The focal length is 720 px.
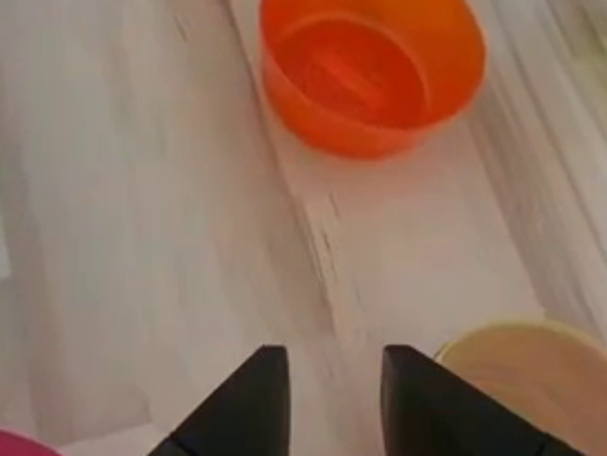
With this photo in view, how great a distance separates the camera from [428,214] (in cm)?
38.2

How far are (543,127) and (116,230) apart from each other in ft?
0.822

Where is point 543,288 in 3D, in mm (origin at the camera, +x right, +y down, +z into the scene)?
(124, 32, 378)

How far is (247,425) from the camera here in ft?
0.250

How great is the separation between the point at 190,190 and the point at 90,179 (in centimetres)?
4.8

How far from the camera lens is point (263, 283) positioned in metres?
0.344

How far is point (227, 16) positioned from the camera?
408 mm

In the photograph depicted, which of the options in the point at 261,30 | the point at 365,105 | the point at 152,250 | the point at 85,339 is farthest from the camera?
the point at 365,105

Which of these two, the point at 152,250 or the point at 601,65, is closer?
the point at 152,250

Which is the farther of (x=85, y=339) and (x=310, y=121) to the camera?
(x=310, y=121)

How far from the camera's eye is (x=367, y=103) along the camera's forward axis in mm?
401

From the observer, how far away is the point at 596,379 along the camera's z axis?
0.320 metres

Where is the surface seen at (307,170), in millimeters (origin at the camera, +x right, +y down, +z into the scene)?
(2, -30, 377)

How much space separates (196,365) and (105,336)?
4.2 centimetres

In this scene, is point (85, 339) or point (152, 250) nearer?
point (85, 339)

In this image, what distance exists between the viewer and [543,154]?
0.416 m

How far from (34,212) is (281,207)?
0.119m

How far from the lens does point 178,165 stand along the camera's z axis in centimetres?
36.1

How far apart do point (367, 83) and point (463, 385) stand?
1.088 ft

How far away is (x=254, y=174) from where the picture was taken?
0.368 metres

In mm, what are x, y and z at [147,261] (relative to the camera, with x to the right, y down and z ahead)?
(-73, 16, 336)

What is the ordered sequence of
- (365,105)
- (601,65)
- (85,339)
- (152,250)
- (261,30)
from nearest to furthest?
(85,339) < (152,250) < (261,30) < (365,105) < (601,65)

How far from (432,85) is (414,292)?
12.2 cm
